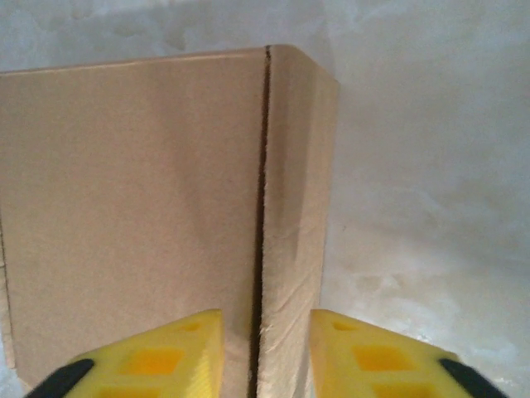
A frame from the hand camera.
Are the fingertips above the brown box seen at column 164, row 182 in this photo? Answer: No
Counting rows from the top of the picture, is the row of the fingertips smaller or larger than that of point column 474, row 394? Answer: Smaller
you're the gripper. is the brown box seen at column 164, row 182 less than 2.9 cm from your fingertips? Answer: No
